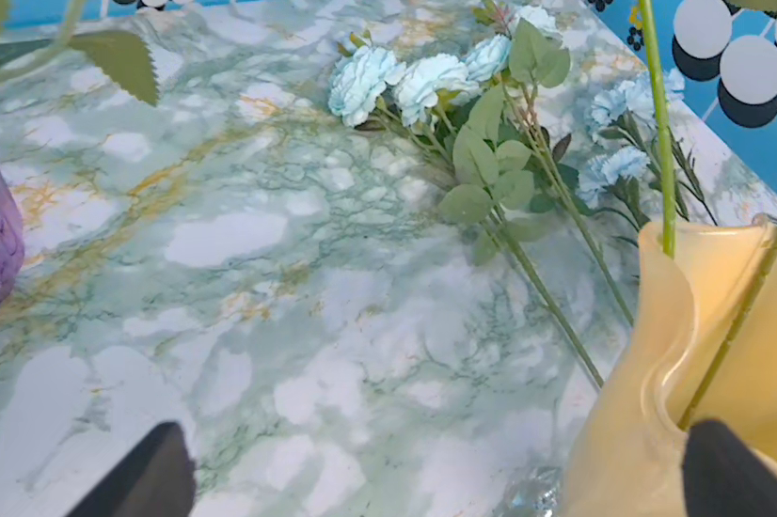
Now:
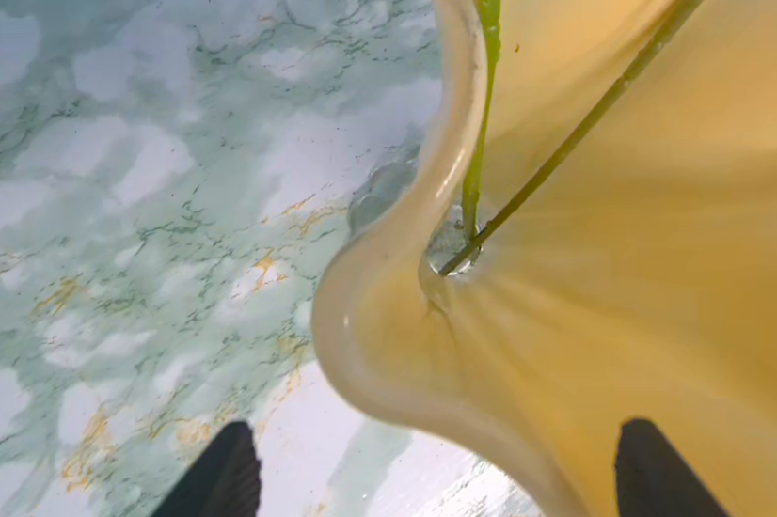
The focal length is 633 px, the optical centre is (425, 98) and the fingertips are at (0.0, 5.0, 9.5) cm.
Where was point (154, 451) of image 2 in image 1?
out of view
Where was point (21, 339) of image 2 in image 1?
out of view
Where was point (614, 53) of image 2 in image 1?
[719, 322]
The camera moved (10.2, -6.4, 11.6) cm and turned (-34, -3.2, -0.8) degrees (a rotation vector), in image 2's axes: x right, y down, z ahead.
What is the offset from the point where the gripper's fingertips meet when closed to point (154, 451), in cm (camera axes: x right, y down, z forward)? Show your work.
In image 1: out of view, so can't triangulate
Estimated depth ~ 28.3 cm
Right of the camera ~ -12.2 cm
Down from the camera ~ 14.9 cm
From the fingertips = (right, down, depth) - fingertips = (-12.2, 14.9, 28.3) - (0.0, 5.0, 9.5) = (-12.2, 9.9, 18.8) cm
Between the fingers? no
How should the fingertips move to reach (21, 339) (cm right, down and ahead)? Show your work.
In image 1: out of view, so can't triangulate
Estimated depth ~ 27.9 cm
Right of the camera ~ -18.0 cm
Down from the camera ~ 10.1 cm
From the fingertips = (right, down, depth) - fingertips = (-18.0, 10.1, 27.9) - (0.0, 5.0, 9.5) = (-18.0, 5.1, 18.4) cm
Between the fingers? no
